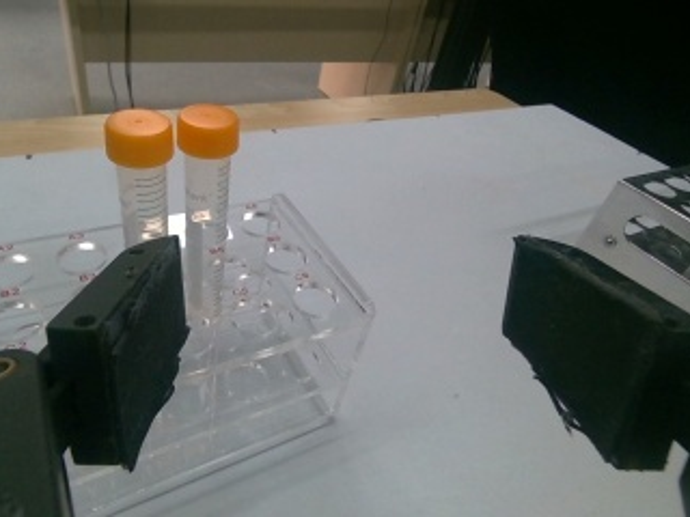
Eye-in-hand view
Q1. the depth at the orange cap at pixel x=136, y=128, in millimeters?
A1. 145

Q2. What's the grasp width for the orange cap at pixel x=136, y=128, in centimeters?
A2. 1.9

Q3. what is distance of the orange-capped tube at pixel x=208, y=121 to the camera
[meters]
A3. 0.155

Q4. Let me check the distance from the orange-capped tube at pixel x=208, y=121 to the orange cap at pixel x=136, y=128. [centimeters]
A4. 2.3

